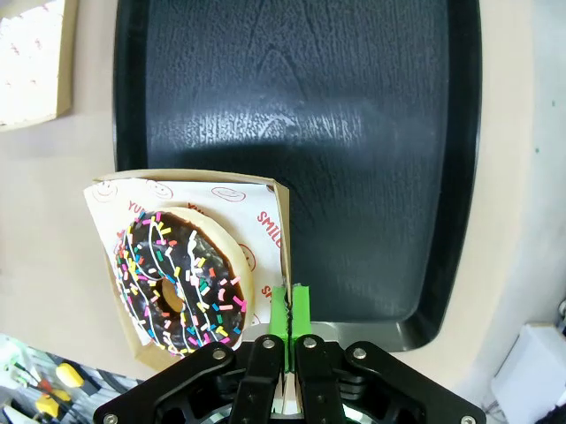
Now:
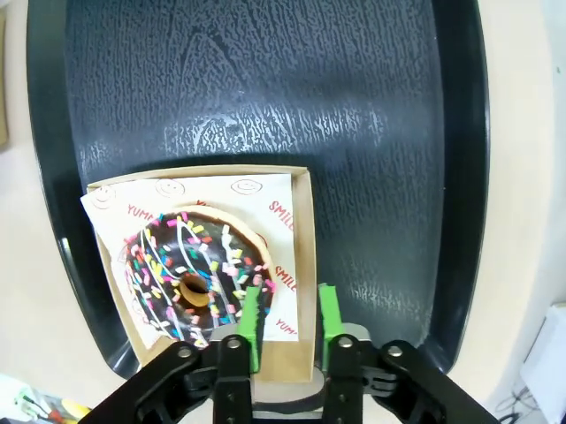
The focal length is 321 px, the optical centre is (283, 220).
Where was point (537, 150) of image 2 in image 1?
[515, 171]
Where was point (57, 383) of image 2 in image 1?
[71, 344]
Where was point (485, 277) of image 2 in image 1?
[467, 266]
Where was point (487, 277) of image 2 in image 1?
[468, 266]
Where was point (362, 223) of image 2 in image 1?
[378, 212]
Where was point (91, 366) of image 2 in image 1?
[115, 325]
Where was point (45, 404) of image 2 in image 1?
[35, 372]
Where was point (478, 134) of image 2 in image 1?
[470, 155]
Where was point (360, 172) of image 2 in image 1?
[381, 173]
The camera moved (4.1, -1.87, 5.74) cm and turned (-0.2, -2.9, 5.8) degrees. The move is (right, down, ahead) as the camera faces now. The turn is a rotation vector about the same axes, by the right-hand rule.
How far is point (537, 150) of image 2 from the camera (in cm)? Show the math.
Same point in image 1: (515, 171)
Lens distortion: too large to triangulate
Estimated depth ≈ 17.3 cm
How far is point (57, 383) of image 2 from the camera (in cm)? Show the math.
Same point in image 1: (71, 344)
Lens distortion: too large to triangulate
Estimated depth ≈ 30.9 cm
